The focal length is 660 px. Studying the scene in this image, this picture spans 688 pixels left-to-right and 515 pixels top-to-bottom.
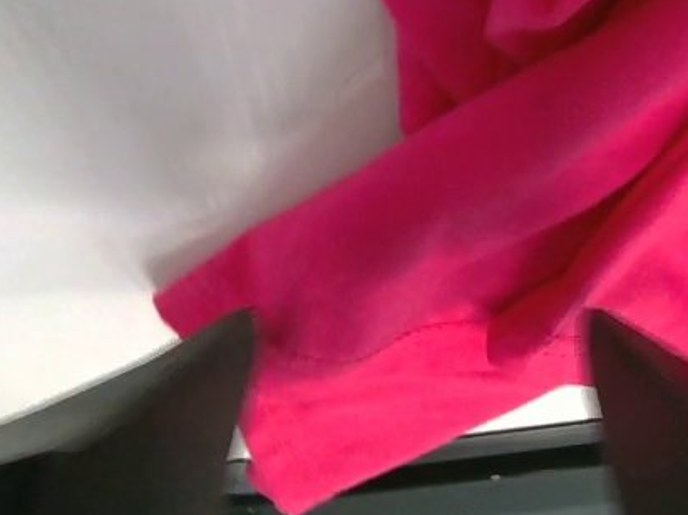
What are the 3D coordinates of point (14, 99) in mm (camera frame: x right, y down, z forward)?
(-66, -32, 141)

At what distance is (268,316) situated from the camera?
0.541 feet

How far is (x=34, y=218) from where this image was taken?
6.49 inches

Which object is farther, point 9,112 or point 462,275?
point 462,275

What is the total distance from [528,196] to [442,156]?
0.068 ft

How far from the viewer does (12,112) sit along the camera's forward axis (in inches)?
5.63

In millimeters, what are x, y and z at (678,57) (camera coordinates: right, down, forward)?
(58, -35, 106)

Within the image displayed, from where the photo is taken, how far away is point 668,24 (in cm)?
10.5

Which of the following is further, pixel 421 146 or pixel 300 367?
pixel 300 367

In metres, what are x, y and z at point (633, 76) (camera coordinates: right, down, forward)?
(0.051, -0.032, 0.110)

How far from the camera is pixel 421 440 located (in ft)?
0.757

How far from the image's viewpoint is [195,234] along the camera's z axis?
0.553ft

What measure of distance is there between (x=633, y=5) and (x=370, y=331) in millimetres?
91

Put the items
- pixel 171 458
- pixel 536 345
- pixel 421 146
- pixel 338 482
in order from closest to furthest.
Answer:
pixel 171 458, pixel 421 146, pixel 536 345, pixel 338 482

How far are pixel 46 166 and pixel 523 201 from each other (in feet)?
0.346

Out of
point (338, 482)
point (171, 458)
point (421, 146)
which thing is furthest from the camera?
point (338, 482)

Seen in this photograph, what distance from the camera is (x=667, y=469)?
0.316ft

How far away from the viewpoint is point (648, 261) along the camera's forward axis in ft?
0.516

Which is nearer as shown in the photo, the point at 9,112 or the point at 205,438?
the point at 205,438

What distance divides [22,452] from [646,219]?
0.411ft

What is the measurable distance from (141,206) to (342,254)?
5.1 cm

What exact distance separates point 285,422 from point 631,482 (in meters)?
0.132

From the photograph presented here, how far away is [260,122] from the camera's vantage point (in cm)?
14.3
